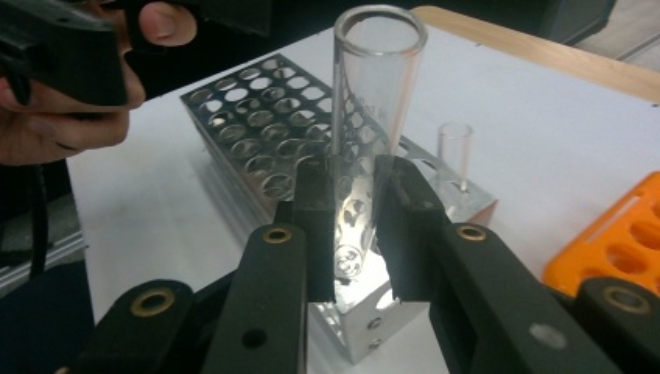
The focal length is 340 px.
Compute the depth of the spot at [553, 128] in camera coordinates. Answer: It's about 312 millimetres away.
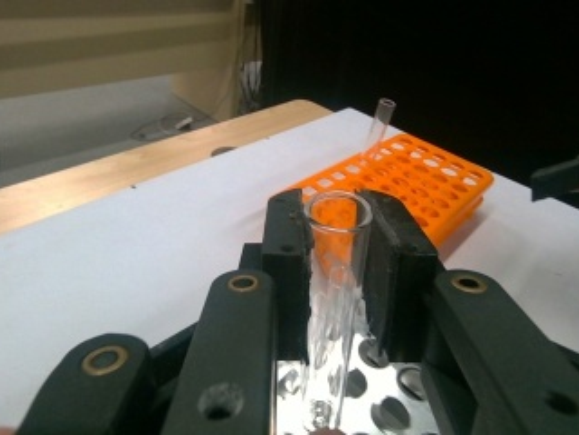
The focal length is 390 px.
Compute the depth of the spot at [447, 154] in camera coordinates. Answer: It's about 453 millimetres away.
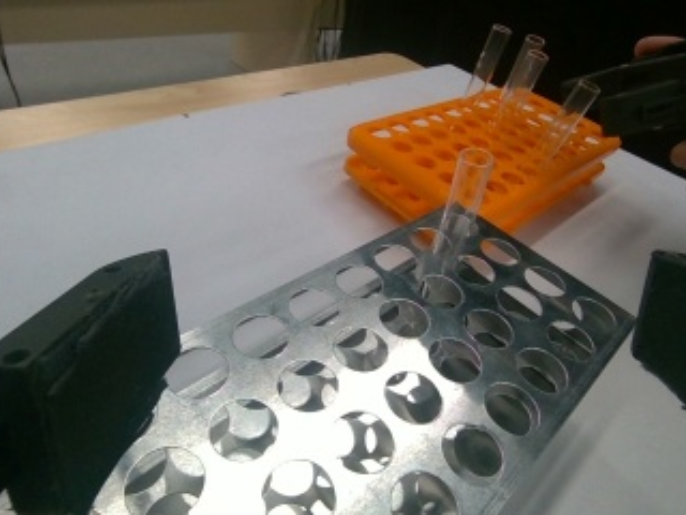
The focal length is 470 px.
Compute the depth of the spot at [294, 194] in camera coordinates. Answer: It's about 347 millimetres away.
